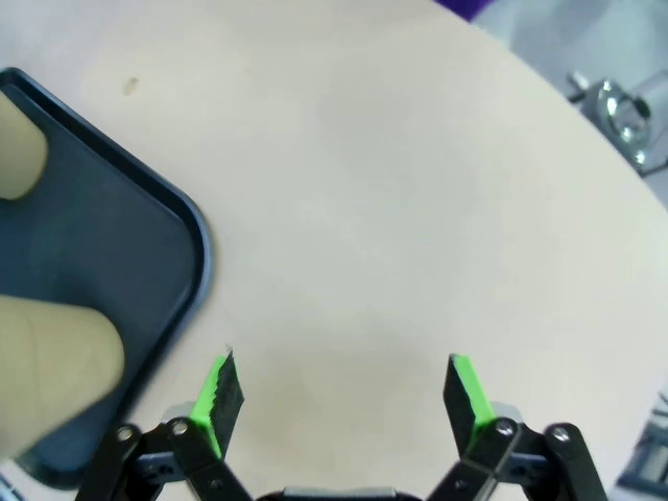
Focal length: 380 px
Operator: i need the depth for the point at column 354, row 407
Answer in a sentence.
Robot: The camera is separated from the point at column 354, row 407 by 25cm.
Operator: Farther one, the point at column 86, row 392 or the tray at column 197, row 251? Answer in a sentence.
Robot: Of the point at column 86, row 392 and the tray at column 197, row 251, the one sitting further away is the tray at column 197, row 251.
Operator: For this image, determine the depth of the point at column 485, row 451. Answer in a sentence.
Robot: The point at column 485, row 451 sits 8cm from the camera.
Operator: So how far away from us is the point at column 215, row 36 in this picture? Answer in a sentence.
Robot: The distance from the camera to the point at column 215, row 36 is 26cm.
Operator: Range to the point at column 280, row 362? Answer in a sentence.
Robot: The camera is separated from the point at column 280, row 362 by 24cm.
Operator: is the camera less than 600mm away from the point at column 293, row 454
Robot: Yes
